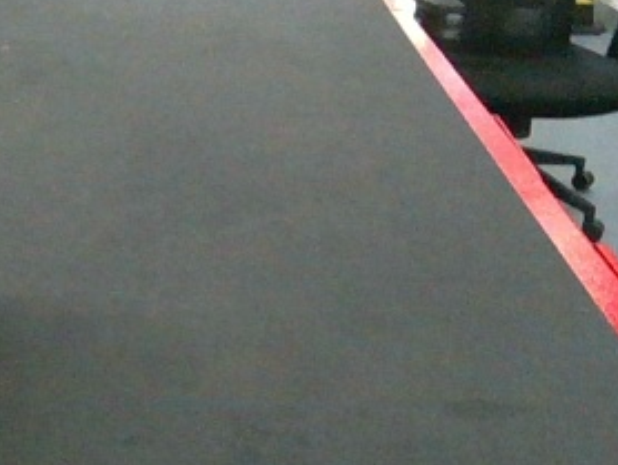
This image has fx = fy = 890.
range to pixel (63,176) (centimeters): 72.2
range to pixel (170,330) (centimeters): 52.0
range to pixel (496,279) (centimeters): 60.6
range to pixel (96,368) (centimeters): 48.1
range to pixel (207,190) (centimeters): 71.4
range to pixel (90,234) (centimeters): 63.1
